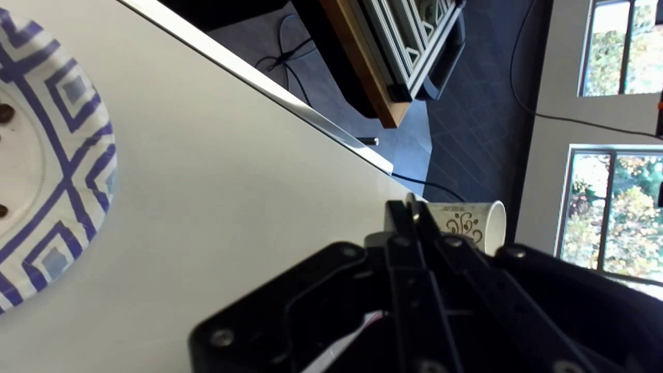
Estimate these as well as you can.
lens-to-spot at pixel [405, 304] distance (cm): 9
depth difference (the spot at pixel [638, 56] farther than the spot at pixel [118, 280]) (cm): 330
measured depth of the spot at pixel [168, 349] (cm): 28
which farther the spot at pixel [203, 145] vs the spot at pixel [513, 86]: spot at pixel [513, 86]
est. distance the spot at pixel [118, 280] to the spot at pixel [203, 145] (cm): 11
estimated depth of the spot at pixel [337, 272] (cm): 11
